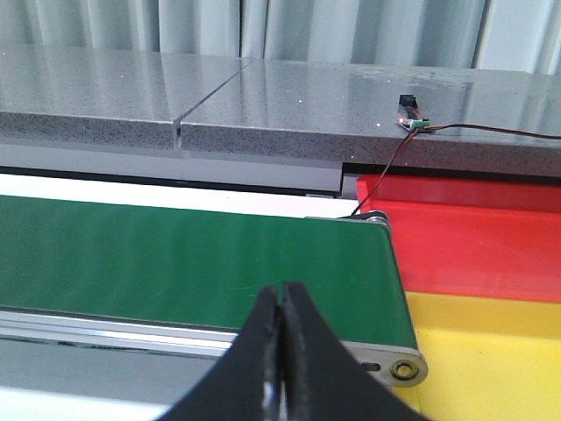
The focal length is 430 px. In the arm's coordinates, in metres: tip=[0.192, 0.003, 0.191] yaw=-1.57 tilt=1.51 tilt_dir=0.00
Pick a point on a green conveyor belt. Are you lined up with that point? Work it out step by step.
Green conveyor belt: at (76, 258)
Going straight down, the gripper lands: below the picture
Gap right in the picture ≈ -0.156 m
Gap up in the picture ≈ 0.188 m
Picture right, in the arm's axes = (cos(yaw), sin(yaw)) = (cos(-1.57), sin(-1.57)) = (0.001, -1.000)
Picture up, in the arm's axes = (-sin(yaw), cos(yaw)) = (1.000, 0.001)
Move = gap right * picture right + gap up * picture up = -0.156 * (0.001, -1.000) + 0.188 * (1.000, 0.001) = (0.188, 0.156) m
Target = tip + move = (0.192, 0.003) + (0.188, 0.156) = (0.380, 0.159) m
Length of the move = sqrt(0.188^2 + 0.156^2) = 0.244 m
Lined up (within 0.02 m)? 0.244 >= 0.02, so no
